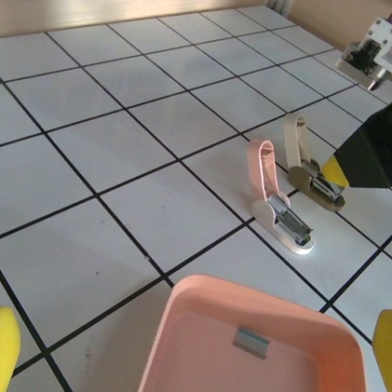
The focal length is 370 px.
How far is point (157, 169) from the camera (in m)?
0.375
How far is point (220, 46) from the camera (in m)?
0.607
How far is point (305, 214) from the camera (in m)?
0.376
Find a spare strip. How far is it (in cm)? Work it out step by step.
Position in the image: (251, 342)
Edge pixels: (236, 334), (266, 350)
Span in the image = √((266 − 236)² + (350 − 334)²) = 34 px
Real span ≈ 2.4 cm
Distance from the camera = focal length × real span / span in the image = 370 × 2.4 / 34 = 26.1 cm
